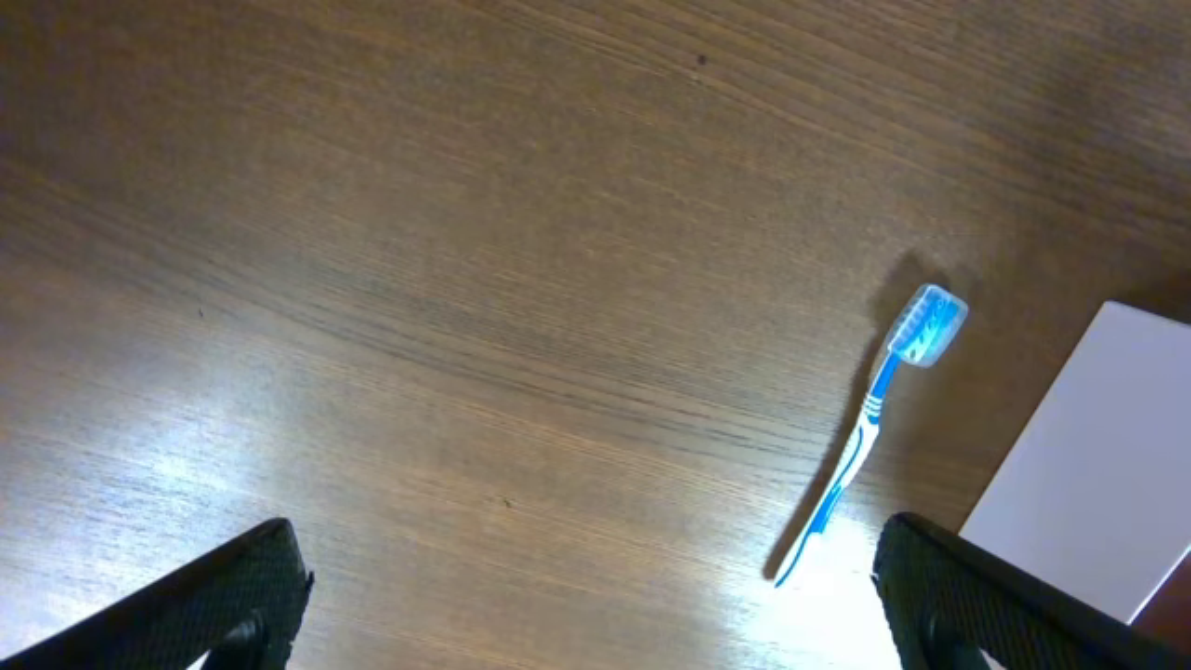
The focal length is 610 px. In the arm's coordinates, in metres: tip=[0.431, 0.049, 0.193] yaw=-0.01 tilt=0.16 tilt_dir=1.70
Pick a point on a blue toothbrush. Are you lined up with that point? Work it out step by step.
Blue toothbrush: at (927, 322)
Where the gripper would land: (605, 281)
Offset right in the picture ≈ 0.148 m
Offset up in the picture ≈ -0.014 m
Picture right, in the arm's axes = (cos(yaw), sin(yaw)) = (cos(-0.01), sin(-0.01)) = (1.000, -0.010)
Picture up, in the arm's axes = (-sin(yaw), cos(yaw)) = (0.010, 1.000)
Move = offset right * picture right + offset up * picture up = 0.148 * (1.000, -0.010) + (-0.014) * (0.010, 1.000) = (0.148, -0.015) m
Target = tip + move = (0.431, 0.049) + (0.148, -0.015) = (0.579, 0.034) m
Length of the move = sqrt(0.148^2 + (-0.015)^2) = 0.149 m
Lined up (within 0.02 m)? 0.149 >= 0.02, so no
